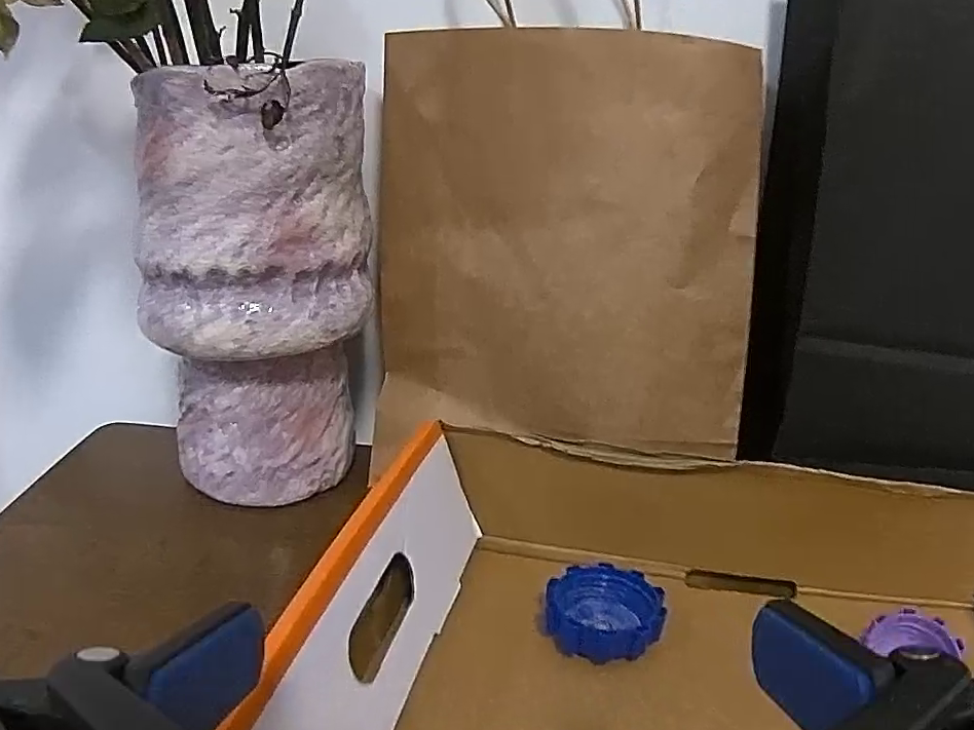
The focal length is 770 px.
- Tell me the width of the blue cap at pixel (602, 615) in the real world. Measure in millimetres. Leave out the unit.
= 53
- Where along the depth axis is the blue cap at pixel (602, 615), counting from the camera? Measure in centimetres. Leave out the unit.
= 32.4
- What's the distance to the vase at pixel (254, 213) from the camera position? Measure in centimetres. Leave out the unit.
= 34.2
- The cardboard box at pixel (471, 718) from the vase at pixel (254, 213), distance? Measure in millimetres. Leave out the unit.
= 248
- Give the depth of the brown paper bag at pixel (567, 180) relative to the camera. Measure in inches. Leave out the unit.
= 15.1
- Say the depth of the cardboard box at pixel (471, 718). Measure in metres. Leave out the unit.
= 0.290
